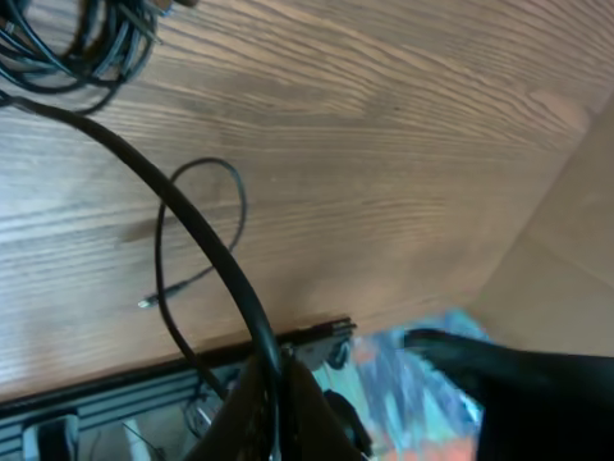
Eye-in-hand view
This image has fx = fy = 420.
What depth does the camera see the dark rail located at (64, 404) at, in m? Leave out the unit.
0.37
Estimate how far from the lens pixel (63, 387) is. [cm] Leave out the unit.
38
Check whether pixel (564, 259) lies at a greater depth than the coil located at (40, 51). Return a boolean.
true
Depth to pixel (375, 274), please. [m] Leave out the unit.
0.60
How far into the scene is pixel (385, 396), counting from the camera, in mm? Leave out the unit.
1118
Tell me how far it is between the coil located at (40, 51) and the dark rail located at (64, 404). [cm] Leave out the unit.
32
